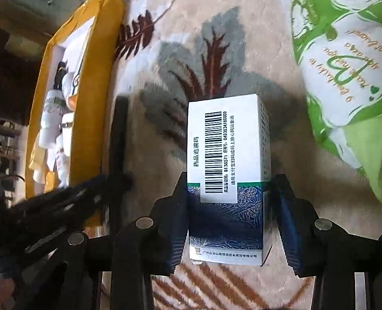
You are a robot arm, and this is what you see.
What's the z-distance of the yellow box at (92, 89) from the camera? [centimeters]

25.1 centimeters

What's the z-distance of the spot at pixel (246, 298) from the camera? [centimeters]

13.9 centimeters

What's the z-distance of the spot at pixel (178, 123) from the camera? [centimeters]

18.8 centimeters

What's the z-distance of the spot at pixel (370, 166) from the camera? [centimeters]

8.5 centimeters

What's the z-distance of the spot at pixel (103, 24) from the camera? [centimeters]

25.7 centimeters

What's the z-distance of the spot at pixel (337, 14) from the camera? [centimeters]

6.9 centimeters

